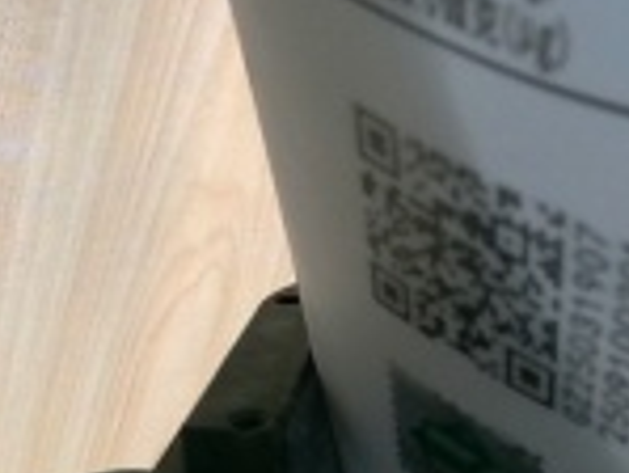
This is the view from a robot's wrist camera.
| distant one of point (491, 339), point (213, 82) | point (213, 82) |
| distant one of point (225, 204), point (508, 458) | point (225, 204) |
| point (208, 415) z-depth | 80 mm |
